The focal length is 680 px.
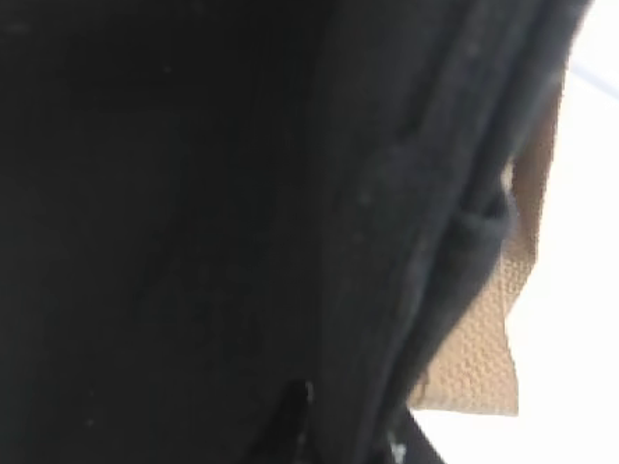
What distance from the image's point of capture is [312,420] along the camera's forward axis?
10.1 cm

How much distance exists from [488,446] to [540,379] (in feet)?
0.18

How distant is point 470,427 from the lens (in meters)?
0.29

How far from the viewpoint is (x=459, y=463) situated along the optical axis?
271 mm

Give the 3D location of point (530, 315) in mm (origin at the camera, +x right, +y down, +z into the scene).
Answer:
(114, 43, 352)

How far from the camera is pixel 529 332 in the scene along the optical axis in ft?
1.12

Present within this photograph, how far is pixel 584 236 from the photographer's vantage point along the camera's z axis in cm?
42.4

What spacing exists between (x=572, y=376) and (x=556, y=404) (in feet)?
0.08

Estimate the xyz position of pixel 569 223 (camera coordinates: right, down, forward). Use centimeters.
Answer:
(16.3, -0.5, 42.6)

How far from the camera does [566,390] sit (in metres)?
0.32

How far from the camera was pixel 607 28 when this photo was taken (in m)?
0.58

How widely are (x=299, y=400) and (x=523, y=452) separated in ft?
0.70

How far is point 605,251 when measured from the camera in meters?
0.42

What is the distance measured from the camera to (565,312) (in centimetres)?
36.4

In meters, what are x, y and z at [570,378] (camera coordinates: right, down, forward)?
(0.127, 0.071, 0.330)

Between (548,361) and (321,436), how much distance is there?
26.6 cm
